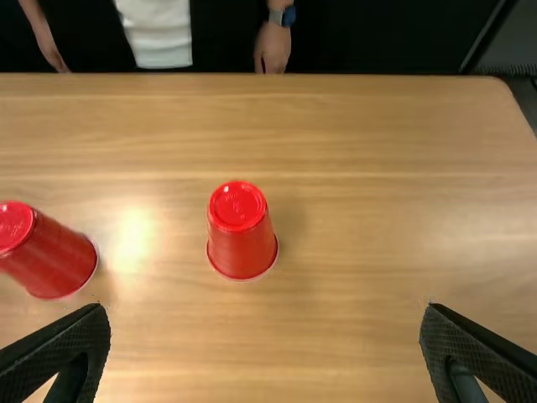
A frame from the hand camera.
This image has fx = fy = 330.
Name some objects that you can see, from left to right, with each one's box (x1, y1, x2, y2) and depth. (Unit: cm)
red plastic cup: [0, 202, 98, 300]; 36.2 cm
red plastic cup: [206, 181, 279, 280]; 35.4 cm
wristwatch: [268, 5, 296, 28]; 58.7 cm

